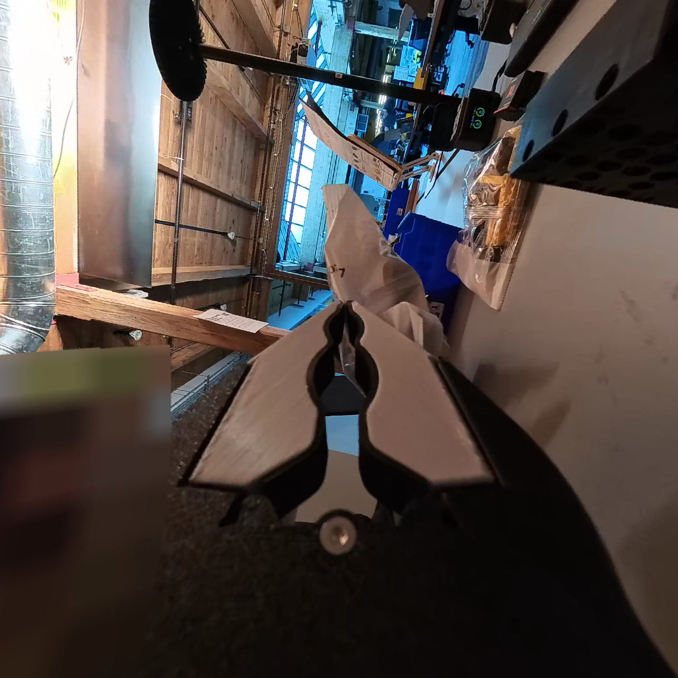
1. Compute the depth of the spot at (240, 449) in camera coordinates. A rough figure will do.
0.07 m
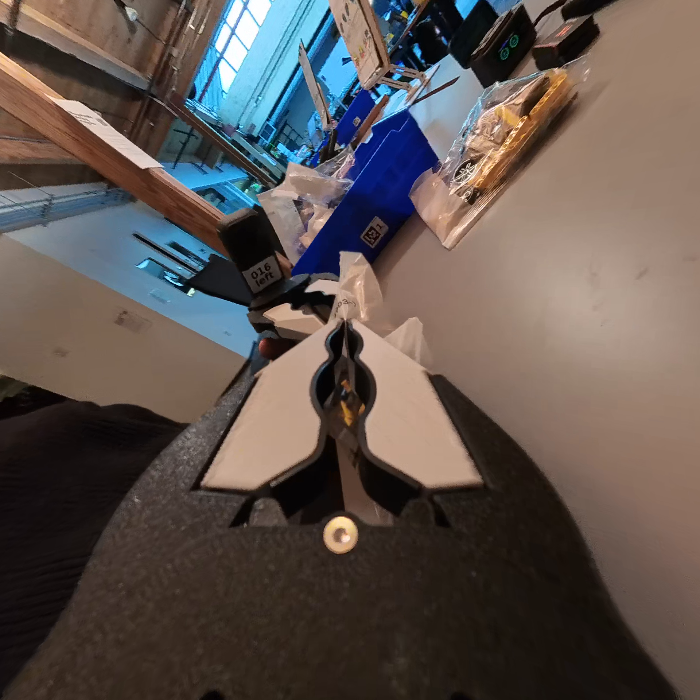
2. Compute the depth of the spot at (251, 361) in camera coordinates. A rough figure will do.
4.40 m
